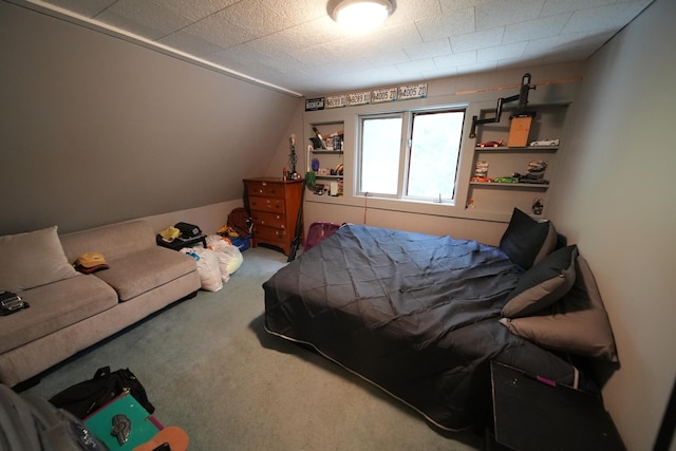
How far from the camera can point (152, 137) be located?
87.6 inches

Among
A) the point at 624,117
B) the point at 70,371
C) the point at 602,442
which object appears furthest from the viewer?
the point at 70,371

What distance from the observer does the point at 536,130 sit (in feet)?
7.78

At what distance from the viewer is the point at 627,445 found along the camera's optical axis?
3.09 ft

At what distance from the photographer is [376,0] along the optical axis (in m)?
1.20

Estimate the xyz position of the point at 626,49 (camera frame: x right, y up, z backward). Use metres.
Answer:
(1.80, 1.10, -1.47)

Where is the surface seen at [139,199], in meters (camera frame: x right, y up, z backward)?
(-2.21, 0.29, -2.64)

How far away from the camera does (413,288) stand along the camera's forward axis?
5.55 ft

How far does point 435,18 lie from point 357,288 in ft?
5.75

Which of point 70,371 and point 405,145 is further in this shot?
point 405,145

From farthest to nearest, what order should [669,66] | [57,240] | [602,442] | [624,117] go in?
[57,240], [624,117], [669,66], [602,442]

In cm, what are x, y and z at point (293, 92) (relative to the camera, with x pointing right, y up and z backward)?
(-57, 169, -301)

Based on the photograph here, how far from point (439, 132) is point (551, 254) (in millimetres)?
1801

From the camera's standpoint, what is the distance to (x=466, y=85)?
2461 millimetres

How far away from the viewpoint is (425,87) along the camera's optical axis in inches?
103

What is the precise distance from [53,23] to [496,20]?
2.53m

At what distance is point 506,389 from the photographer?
41.3 inches

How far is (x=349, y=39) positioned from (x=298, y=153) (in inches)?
82.8

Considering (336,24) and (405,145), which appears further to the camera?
(405,145)

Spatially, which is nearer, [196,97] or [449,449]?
[449,449]

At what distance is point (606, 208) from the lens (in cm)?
140

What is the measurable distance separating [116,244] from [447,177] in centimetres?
372

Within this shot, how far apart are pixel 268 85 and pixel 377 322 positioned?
8.71ft
